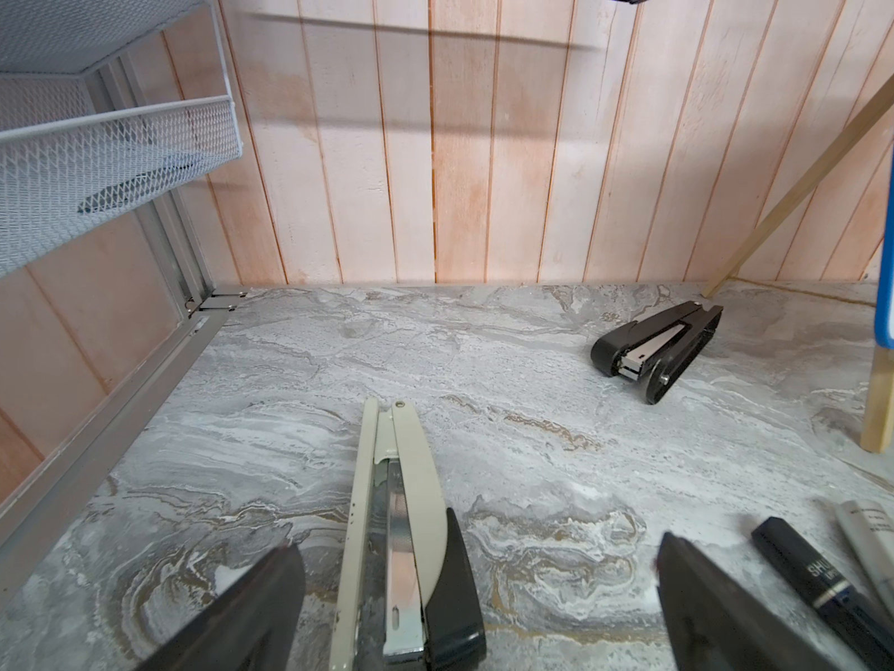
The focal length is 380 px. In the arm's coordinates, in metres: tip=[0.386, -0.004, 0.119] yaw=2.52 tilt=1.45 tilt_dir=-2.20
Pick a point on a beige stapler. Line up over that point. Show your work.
Beige stapler: at (398, 522)
Going straight down, the gripper lands: below the picture
Gap right in the picture ≈ -0.039 m
Gap up in the picture ≈ 0.062 m
Picture right, in the arm's axes = (cos(yaw), sin(yaw)) = (cos(2.52), sin(2.52)) = (-0.813, 0.582)
Picture up, in the arm's axes = (-sin(yaw), cos(yaw)) = (-0.582, -0.813)
Move = gap right × picture right + gap up × picture up = -0.039 × (-0.813, 0.582) + 0.062 × (-0.582, -0.813) = (-0.004, -0.073) m
New position = tip + move = (0.386, -0.004) + (-0.004, -0.073) = (0.382, -0.077) m
Distance to move = √((-0.004)² + (-0.073)²) = 0.073 m
Lined up to begin with (within 0.02 m)? 0.073 ≥ 0.02, so no
